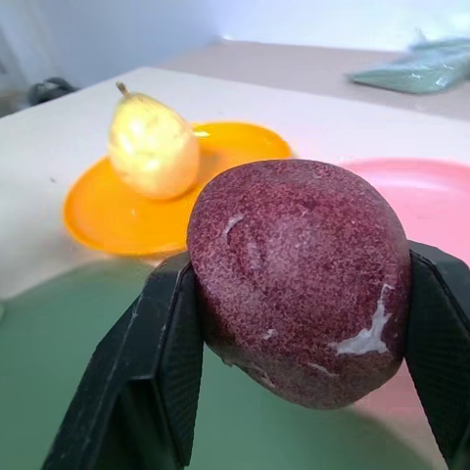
What gripper opening do I need for the yellow pear? Use centimeters. Number only.

6.9

Range to the yellow pear? Use centimeters. Number only.

29.0

